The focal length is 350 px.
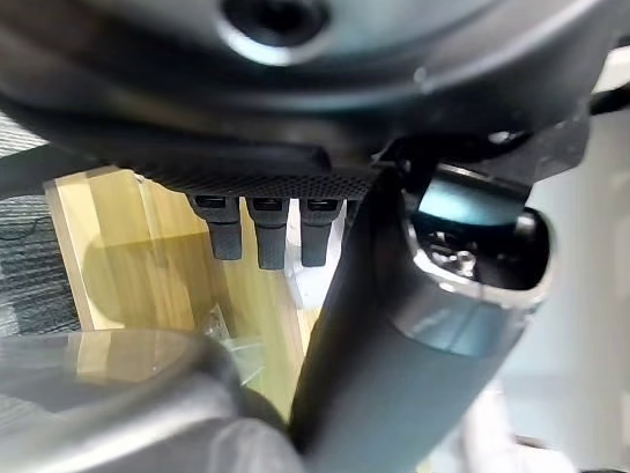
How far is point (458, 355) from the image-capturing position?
5.3 cm

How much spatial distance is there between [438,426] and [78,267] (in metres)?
0.298

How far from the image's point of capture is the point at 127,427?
0.327ft

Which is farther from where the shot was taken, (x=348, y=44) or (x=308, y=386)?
(x=308, y=386)

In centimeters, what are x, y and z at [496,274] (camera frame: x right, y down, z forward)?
(2.9, 0.6, 5.6)

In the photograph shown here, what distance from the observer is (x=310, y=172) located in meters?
0.076

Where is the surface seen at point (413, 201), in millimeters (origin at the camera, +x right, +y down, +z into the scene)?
(16, -6, 58)

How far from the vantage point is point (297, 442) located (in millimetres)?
76

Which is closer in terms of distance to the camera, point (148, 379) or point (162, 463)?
point (162, 463)

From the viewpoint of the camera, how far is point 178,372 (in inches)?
4.96

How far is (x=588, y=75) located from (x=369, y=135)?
3.1 centimetres

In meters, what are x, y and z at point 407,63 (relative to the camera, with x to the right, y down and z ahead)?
(0.012, -0.022, 0.047)

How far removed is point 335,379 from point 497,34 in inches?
2.28

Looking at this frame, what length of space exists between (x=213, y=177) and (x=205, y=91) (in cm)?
2.8

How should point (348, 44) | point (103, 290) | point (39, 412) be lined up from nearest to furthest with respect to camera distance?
1. point (348, 44)
2. point (39, 412)
3. point (103, 290)

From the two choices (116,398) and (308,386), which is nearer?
(308,386)

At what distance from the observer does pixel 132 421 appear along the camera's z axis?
0.334 feet

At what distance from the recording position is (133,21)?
44 mm

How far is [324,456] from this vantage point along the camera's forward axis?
0.072 m

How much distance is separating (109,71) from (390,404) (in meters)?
0.067

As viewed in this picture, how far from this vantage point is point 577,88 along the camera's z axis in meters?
0.053

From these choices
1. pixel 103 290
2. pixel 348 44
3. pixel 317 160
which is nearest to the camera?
pixel 348 44

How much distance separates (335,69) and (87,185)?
0.302 metres
